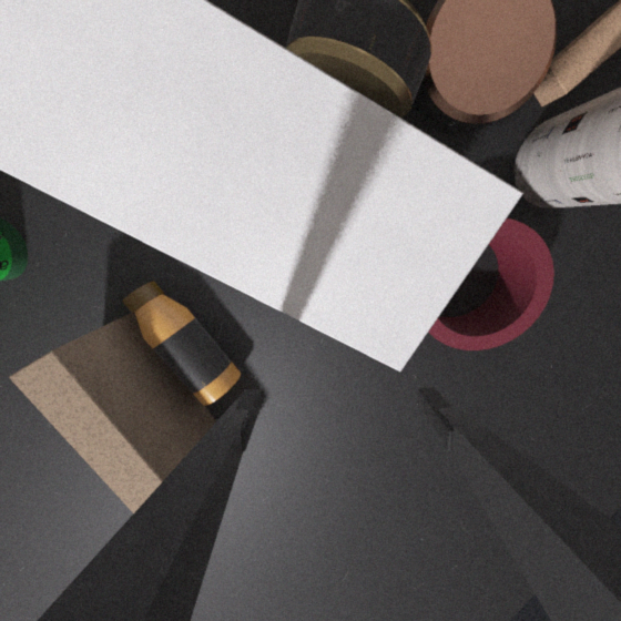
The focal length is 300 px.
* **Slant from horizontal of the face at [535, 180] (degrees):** 90°
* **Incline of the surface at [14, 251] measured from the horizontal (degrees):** 89°
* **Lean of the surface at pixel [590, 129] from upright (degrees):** 0°
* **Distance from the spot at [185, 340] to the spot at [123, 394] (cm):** 6 centimeters
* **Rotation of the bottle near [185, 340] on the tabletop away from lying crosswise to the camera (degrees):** 55°
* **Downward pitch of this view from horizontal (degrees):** 73°
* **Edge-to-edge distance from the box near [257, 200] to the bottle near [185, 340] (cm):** 6 centimeters
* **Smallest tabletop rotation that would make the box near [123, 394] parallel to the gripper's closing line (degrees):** 62°
